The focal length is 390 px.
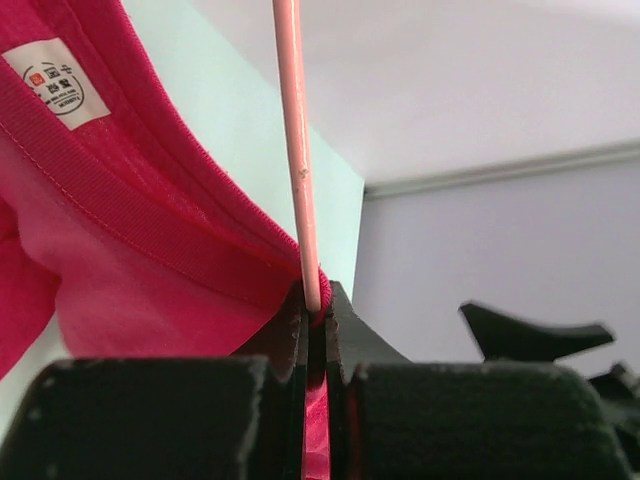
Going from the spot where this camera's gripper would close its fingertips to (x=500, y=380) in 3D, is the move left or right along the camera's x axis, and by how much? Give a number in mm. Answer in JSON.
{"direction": "right", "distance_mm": 17}

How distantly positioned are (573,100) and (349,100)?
0.384 metres

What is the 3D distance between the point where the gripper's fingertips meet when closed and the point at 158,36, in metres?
0.528

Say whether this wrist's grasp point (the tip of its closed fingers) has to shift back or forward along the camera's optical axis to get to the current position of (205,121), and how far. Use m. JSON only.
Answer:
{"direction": "forward", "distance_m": 0.433}

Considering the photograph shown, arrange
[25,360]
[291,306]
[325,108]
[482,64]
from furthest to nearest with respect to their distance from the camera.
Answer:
[325,108] → [482,64] → [25,360] → [291,306]

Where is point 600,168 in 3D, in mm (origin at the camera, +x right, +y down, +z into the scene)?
(553, -149, 772)

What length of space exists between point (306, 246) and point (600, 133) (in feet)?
2.737

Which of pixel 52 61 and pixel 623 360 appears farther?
pixel 623 360

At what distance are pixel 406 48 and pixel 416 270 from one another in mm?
490

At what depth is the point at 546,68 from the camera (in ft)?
1.970

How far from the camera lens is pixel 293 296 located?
0.122 metres

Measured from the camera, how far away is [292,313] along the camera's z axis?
0.106m

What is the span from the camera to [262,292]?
0.496ft

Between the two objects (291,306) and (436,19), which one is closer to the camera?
(291,306)

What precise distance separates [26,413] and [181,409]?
0.043ft

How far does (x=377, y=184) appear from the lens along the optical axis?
1.019 m

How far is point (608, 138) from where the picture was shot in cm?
73.6

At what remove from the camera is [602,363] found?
66.6cm

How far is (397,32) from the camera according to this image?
574mm

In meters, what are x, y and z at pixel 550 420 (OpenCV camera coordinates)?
(0.018, 0.014, 0.031)

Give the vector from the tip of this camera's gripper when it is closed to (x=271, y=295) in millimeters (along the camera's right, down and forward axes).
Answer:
(-18, 2, 1)

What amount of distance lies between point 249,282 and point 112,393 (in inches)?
4.68

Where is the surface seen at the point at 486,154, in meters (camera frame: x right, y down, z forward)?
(0.349, -0.190, 0.833)

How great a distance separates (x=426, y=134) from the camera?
0.796m

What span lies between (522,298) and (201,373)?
2.783ft

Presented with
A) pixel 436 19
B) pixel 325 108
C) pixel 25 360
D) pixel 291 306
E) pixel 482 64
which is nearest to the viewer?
pixel 291 306

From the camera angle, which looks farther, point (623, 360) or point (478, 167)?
point (478, 167)
